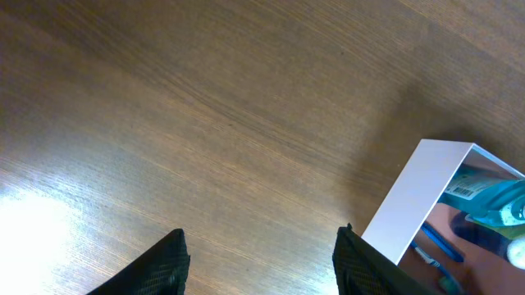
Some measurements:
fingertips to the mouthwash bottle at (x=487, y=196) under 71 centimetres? yes
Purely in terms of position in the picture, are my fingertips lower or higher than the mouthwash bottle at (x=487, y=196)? lower
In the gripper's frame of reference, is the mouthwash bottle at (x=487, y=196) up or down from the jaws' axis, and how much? 11.1 centimetres down
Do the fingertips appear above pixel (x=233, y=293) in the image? yes
